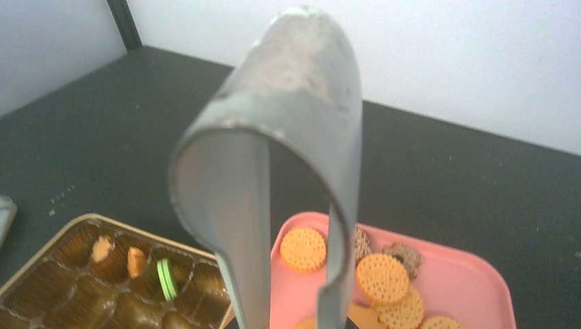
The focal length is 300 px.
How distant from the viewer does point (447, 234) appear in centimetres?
32.1

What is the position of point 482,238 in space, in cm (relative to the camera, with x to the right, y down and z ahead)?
(21.0, 7.9, 31.6)

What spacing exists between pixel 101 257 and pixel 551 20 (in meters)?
0.560

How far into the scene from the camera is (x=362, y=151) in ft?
1.374

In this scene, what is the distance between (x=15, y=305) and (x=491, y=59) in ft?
1.921

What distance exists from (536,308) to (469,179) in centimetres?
15.8

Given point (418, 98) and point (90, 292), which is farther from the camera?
point (418, 98)

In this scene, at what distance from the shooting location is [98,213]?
35.2cm

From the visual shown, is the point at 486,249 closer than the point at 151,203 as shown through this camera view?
Yes

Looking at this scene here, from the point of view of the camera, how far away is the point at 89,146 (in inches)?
17.34

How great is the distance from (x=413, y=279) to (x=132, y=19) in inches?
30.69

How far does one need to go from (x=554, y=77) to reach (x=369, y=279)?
1.215 ft

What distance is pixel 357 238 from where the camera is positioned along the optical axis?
0.980 feet

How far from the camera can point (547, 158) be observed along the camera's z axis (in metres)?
0.403

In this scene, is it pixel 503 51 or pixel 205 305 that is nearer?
pixel 205 305

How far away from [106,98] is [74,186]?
0.720 ft

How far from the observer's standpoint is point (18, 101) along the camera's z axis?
1.884 feet

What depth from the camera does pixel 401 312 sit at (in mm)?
251

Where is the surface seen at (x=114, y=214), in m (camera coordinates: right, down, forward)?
(-0.204, 0.059, 0.349)

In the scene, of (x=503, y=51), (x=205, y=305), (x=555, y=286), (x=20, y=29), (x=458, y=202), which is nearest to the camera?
(x=205, y=305)

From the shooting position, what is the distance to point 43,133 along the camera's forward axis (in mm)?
465

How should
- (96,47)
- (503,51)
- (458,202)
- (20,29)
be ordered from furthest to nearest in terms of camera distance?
(96,47) > (20,29) > (503,51) > (458,202)

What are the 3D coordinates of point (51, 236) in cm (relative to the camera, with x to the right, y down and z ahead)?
(-26.4, 8.0, 32.9)
